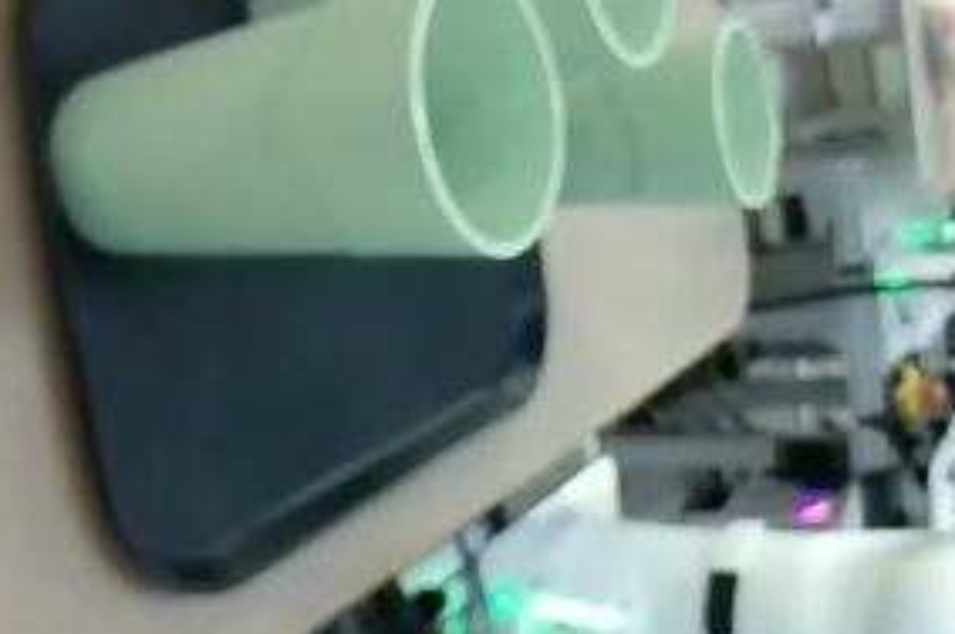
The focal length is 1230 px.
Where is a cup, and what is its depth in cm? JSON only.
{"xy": [383, 119], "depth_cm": 32.1}
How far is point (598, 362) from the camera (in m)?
0.77
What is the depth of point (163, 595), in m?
0.46
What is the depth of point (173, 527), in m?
0.46
